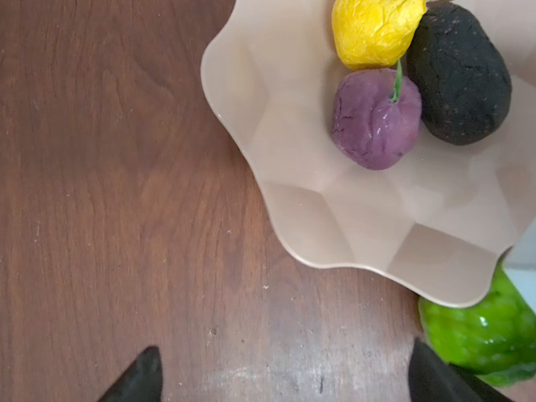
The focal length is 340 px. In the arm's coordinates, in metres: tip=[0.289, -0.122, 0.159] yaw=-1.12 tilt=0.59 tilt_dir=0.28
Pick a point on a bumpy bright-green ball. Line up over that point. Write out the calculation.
Bumpy bright-green ball: pixel (485, 334)
Going straight down, the gripper lands at: (262, 263)
Gap right in the image ≈ 0.120 m
Gap up in the image ≈ -0.028 m
Image right, in the arm's axes = (cos(yaw), sin(yaw)) = (cos(-1.12), sin(-1.12)) = (0.436, -0.900)
Image up, in the arm's axes = (-sin(yaw), cos(yaw)) = (0.900, 0.436)
Move = gap right × image right + gap up × image up = 0.120 × (0.436, -0.900) + (-0.028) × (0.900, 0.436) = (0.027, -0.120) m
Goal = tip + move = (0.289, -0.122) + (0.027, -0.120) = (0.316, -0.242) m
Distance to move = √(0.027² + (-0.120)²) = 0.123 m
Lined up before the move (within 0.02 m)? 0.123 ≥ 0.02, so no
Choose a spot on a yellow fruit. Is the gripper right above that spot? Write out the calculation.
Yellow fruit: pixel (373, 23)
Going straight down, the gripper lands at: (262, 263)
Gap right in the image ≈ 0.066 m
Gap up in the image ≈ 0.141 m
Image right, in the arm's axes = (cos(yaw), sin(yaw)) = (cos(-1.12), sin(-1.12)) = (0.436, -0.900)
Image up, in the arm's axes = (-sin(yaw), cos(yaw)) = (0.900, 0.436)
Move = gap right × image right + gap up × image up = 0.066 × (0.436, -0.900) + 0.141 × (0.900, 0.436) = (0.156, 0.002) m
Goal = tip + move = (0.289, -0.122) + (0.156, 0.002) = (0.445, -0.120) m
Distance to move = √(0.156² + 0.002²) = 0.156 m
Lined up (within 0.02 m)? 0.156 ≥ 0.02, so no
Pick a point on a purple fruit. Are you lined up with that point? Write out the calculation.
Purple fruit: pixel (375, 119)
Going straight down, the gripper lands at: (262, 263)
Gap right in the image ≈ 0.064 m
Gap up in the image ≈ 0.084 m
Image right, in the arm's axes = (cos(yaw), sin(yaw)) = (cos(-1.12), sin(-1.12)) = (0.436, -0.900)
Image up, in the arm's axes = (-sin(yaw), cos(yaw)) = (0.900, 0.436)
Move = gap right × image right + gap up × image up = 0.064 × (0.436, -0.900) + 0.084 × (0.900, 0.436) = (0.104, -0.021) m
Goal = tip + move = (0.289, -0.122) + (0.104, -0.021) = (0.393, -0.143) m
Distance to move = √(0.104² + (-0.021)²) = 0.106 m
Lined up (within 0.02 m)? 0.106 ≥ 0.02, so no
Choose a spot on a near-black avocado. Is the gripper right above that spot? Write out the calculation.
Near-black avocado: pixel (461, 73)
Going straight down, the gripper lands at: (262, 263)
Gap right in the image ≈ 0.120 m
Gap up in the image ≈ 0.112 m
Image right, in the arm's axes = (cos(yaw), sin(yaw)) = (cos(-1.12), sin(-1.12)) = (0.436, -0.900)
Image up, in the arm's axes = (-sin(yaw), cos(yaw)) = (0.900, 0.436)
Move = gap right × image right + gap up × image up = 0.120 × (0.436, -0.900) + 0.112 × (0.900, 0.436) = (0.153, -0.059) m
Goal = tip + move = (0.289, -0.122) + (0.153, -0.059) = (0.442, -0.181) m
Distance to move = √(0.153² + (-0.059)²) = 0.164 m
Lined up (within 0.02 m)? 0.164 ≥ 0.02, so no
